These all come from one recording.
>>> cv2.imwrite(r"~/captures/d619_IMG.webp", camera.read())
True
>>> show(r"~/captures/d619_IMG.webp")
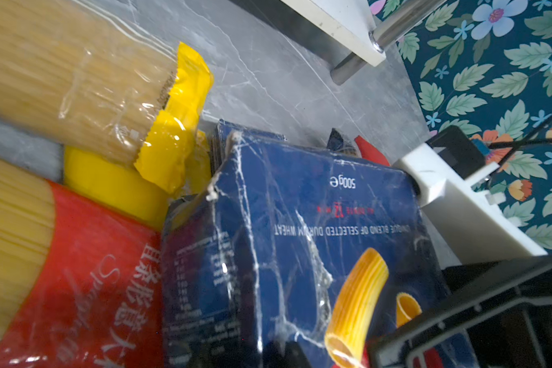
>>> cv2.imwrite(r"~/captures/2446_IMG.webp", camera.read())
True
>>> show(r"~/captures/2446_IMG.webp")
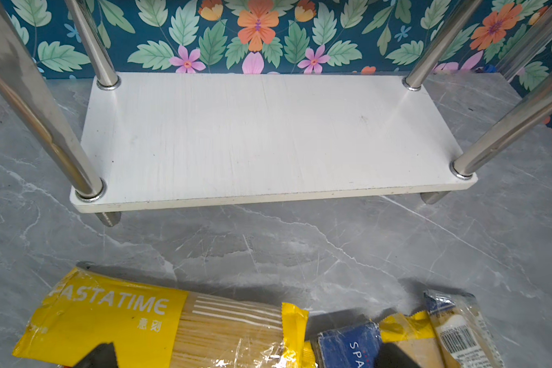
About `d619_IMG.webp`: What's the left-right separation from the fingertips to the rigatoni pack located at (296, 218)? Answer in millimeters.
19 mm to the right
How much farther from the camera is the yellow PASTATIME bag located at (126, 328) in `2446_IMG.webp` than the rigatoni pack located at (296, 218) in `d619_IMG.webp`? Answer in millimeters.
154 mm
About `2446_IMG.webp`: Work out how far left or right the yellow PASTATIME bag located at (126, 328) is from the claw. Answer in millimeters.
112 mm to the left
